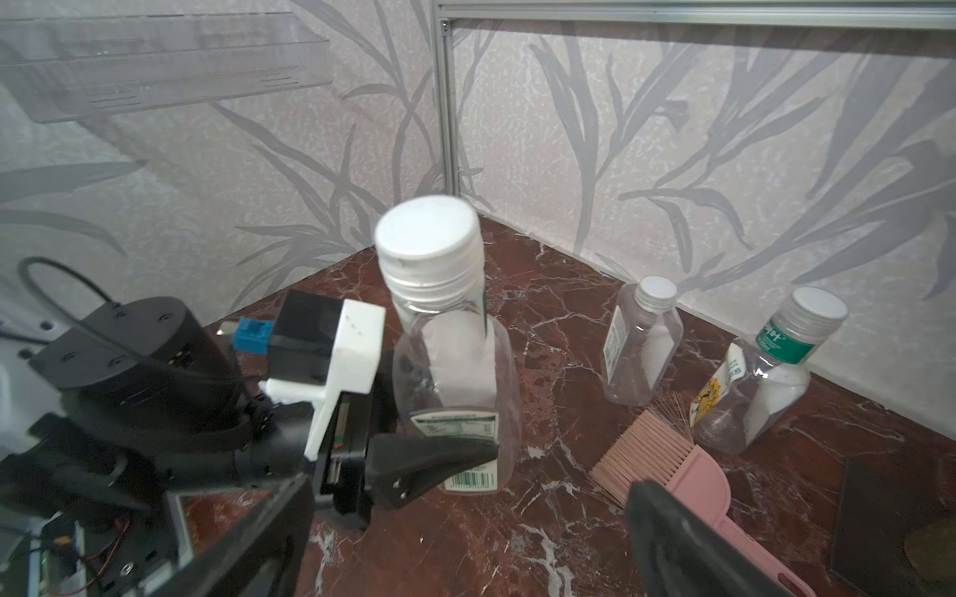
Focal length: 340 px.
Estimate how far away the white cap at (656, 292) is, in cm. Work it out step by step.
Real span ≈ 4.1 cm
Endpoints: (650, 312), (662, 277)
Span in pixels = sqrt((662 - 650)^2 + (312 - 277)^2) = 37 px
Depth = focal length * real span / span in pixels = 340 * 4.1 / 37 = 37.7 cm
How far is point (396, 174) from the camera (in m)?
0.812
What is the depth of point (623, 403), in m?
0.452
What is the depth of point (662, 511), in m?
0.078
